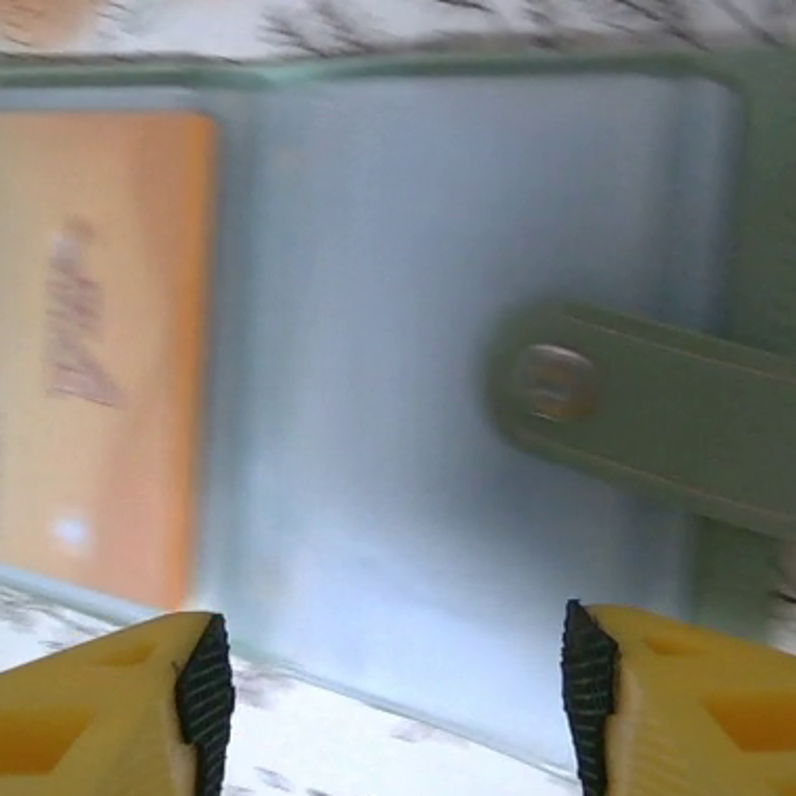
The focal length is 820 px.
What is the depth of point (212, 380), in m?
0.147
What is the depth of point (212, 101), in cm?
14.5
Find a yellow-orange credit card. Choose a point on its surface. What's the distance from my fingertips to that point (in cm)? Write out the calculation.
Where the fingertips would meet: at (397, 646), depth ≈ 9.3 cm
Yellow-orange credit card: at (84, 308), depth ≈ 14.8 cm
Ahead = object depth − fingertip depth = 14.8 − 9.3 = 5.5 cm
Right of the fingertips ≈ -5.6 cm
Down from the fingertips ≈ -4.0 cm
Distance = √(ahead² + right² + down²) = √(5.5² + (-5.6)² + (-4.0)²) = 8.8 cm
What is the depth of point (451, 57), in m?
0.126
